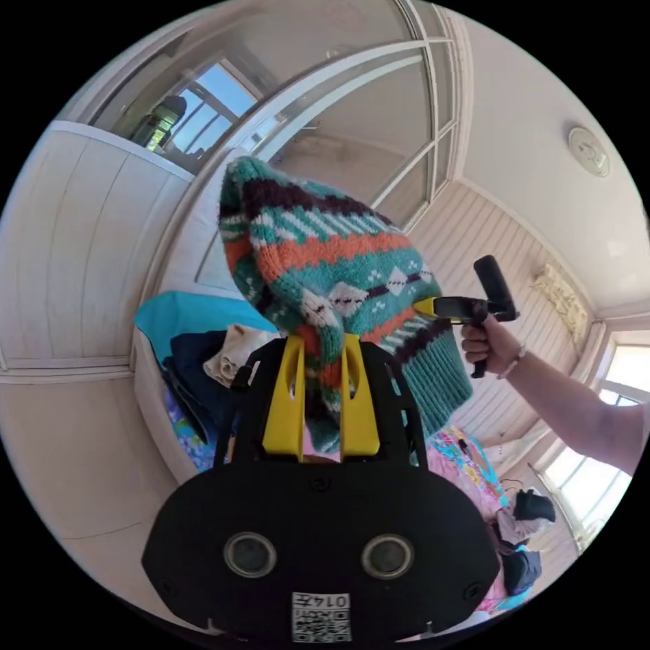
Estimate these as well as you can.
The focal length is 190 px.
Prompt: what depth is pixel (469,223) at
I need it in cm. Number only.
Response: 168.0

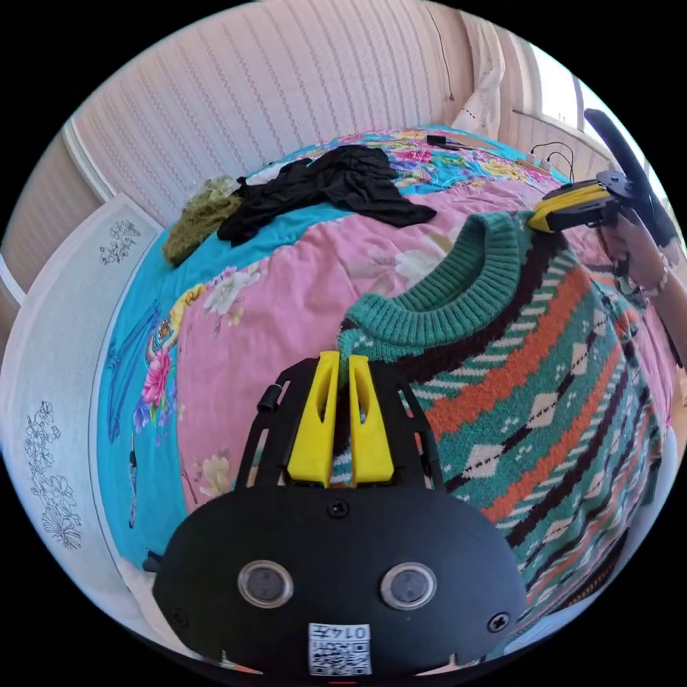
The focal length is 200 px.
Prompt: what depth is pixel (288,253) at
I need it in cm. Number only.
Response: 34.1

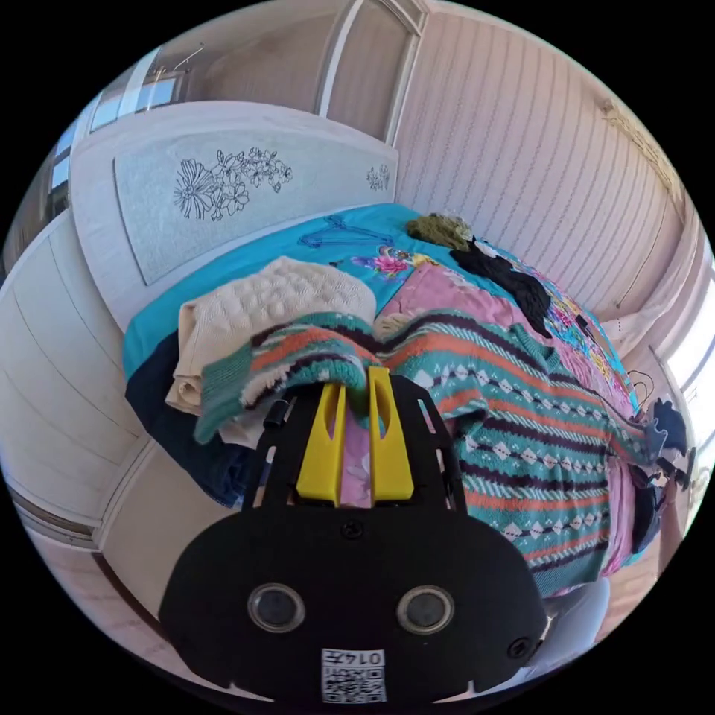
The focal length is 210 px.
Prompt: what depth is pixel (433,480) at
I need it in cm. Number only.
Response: 6.3

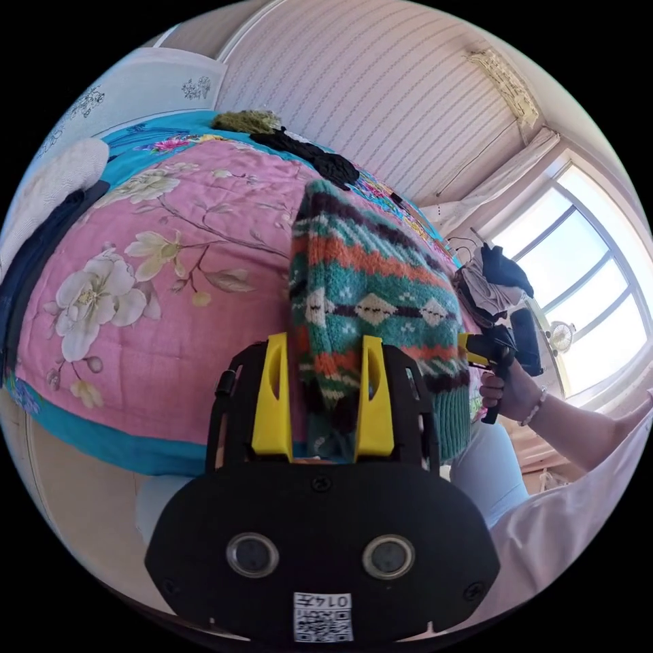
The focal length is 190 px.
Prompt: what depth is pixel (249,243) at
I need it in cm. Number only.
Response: 22.6

